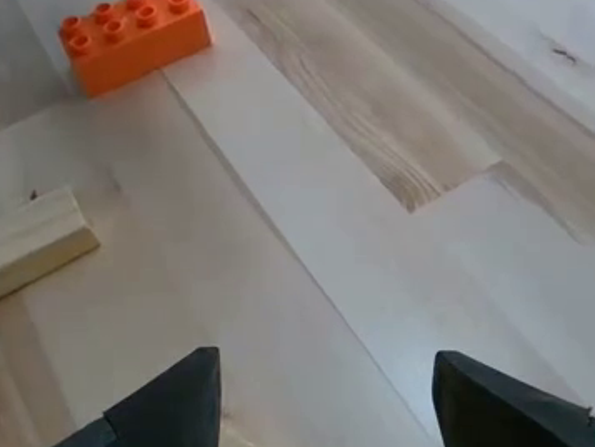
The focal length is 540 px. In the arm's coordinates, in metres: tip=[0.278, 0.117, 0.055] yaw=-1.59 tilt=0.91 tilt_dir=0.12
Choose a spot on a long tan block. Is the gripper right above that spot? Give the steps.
Long tan block: at (42, 236)
Going straight down, the gripper lands at: (351, 445)
Offset right in the picture: about -0.106 m
Offset up in the picture: about 0.074 m
Picture right, in the arm's axes = (cos(yaw), sin(yaw)) = (cos(-1.59), sin(-1.59)) = (-0.019, -1.000)
Picture up, in the arm's axes = (-sin(yaw), cos(yaw)) = (1.000, -0.019)
Move = offset right * picture right + offset up * picture up = -0.106 * (-0.019, -1.000) + 0.074 * (1.000, -0.019) = (0.076, 0.105) m
Goal = tip + move = (0.278, 0.117) + (0.076, 0.105) = (0.354, 0.222) m
Length of the move = sqrt(0.076^2 + 0.105^2) = 0.130 m
Lined up (within 0.02 m)? 0.130 >= 0.02, so no
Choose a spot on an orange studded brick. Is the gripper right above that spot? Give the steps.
Orange studded brick: at (137, 34)
Going straight down, the gripper lands at: (351, 445)
Offset right in the picture: about -0.083 m
Offset up in the picture: about 0.177 m
Picture right, in the arm's axes = (cos(yaw), sin(yaw)) = (cos(-1.59), sin(-1.59)) = (-0.019, -1.000)
Picture up, in the arm's axes = (-sin(yaw), cos(yaw)) = (1.000, -0.019)
Move = offset right * picture right + offset up * picture up = -0.083 * (-0.019, -1.000) + 0.177 * (1.000, -0.019) = (0.179, 0.080) m
Goal = tip + move = (0.278, 0.117) + (0.179, 0.080) = (0.457, 0.197) m
Length of the move = sqrt(0.179^2 + 0.080^2) = 0.196 m
Lined up (within 0.02 m)? 0.196 >= 0.02, so no
